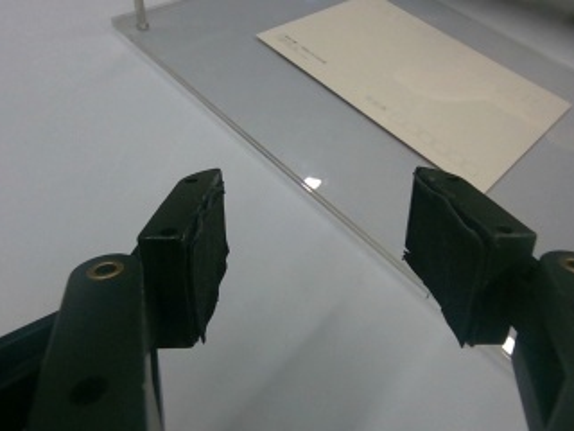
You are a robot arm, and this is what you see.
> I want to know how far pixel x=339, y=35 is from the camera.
Approximately 29.2 centimetres
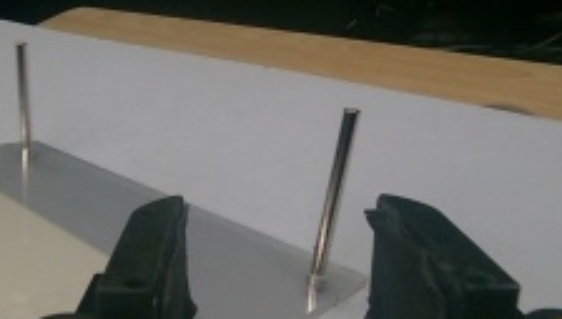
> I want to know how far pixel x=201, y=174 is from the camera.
Approximately 29.7 centimetres
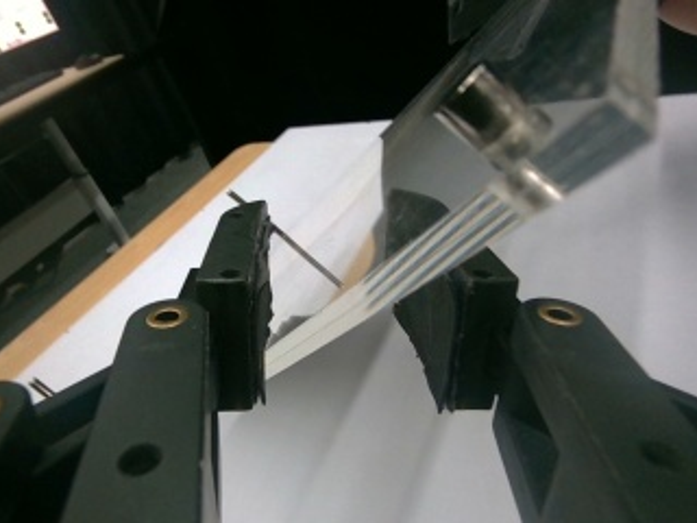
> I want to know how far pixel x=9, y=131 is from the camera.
Approximately 109.1 centimetres
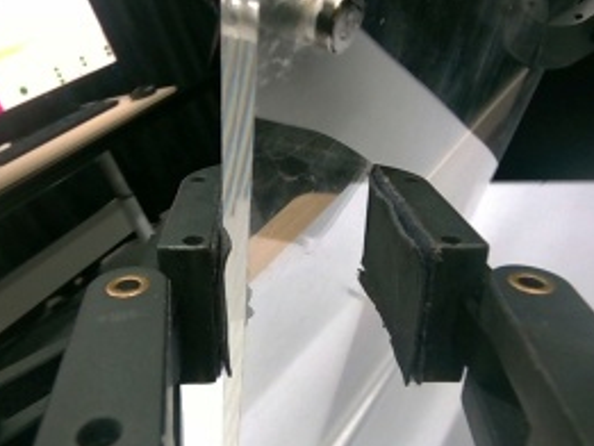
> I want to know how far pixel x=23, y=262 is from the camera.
Approximately 177.6 centimetres
